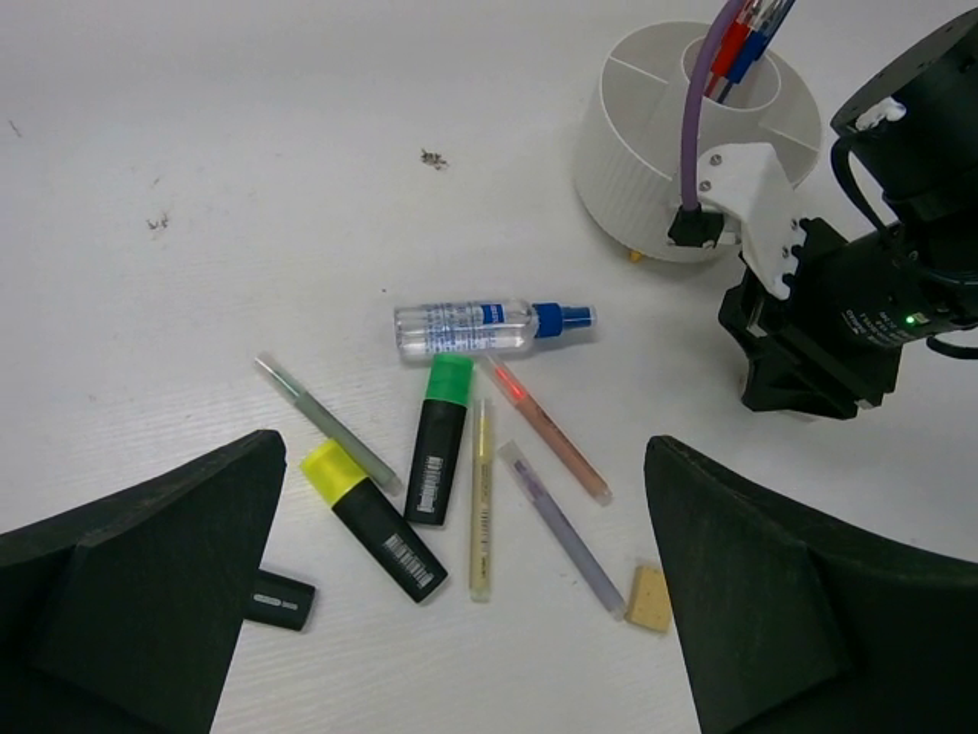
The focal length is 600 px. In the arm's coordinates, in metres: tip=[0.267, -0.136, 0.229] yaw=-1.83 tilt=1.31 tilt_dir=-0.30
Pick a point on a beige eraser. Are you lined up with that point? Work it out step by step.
Beige eraser: pixel (650, 610)
Spot straight below the gripper: (426, 554)
Gap right in the image: about 0.128 m
Gap up in the image: about -0.029 m
Image right, in the arm's axes = (cos(yaw), sin(yaw)) = (cos(-1.83), sin(-1.83)) = (-0.256, -0.967)
Image up, in the arm's axes = (-sin(yaw), cos(yaw)) = (0.967, -0.256)
Move = gap right * image right + gap up * image up = 0.128 * (-0.256, -0.967) + (-0.029) * (0.967, -0.256) = (-0.061, -0.116) m
Goal = tip + move = (0.267, -0.136) + (-0.061, -0.116) = (0.206, -0.252) m
Length of the move = sqrt((-0.061)^2 + (-0.116)^2) = 0.131 m
Lined up (within 0.02 m)? 0.131 >= 0.02, so no
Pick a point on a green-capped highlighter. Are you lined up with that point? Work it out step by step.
Green-capped highlighter: pixel (450, 381)
Spot straight below the gripper: (426, 554)
Gap right in the image: about 0.010 m
Gap up in the image: about 0.102 m
Image right, in the arm's axes = (cos(yaw), sin(yaw)) = (cos(-1.83), sin(-1.83)) = (-0.256, -0.967)
Image up, in the arm's axes = (-sin(yaw), cos(yaw)) = (0.967, -0.256)
Move = gap right * image right + gap up * image up = 0.010 * (-0.256, -0.967) + 0.102 * (0.967, -0.256) = (0.096, -0.036) m
Goal = tip + move = (0.267, -0.136) + (0.096, -0.036) = (0.363, -0.172) m
Length of the move = sqrt(0.096^2 + (-0.036)^2) = 0.103 m
Lined up (within 0.02 m)? 0.103 >= 0.02, so no
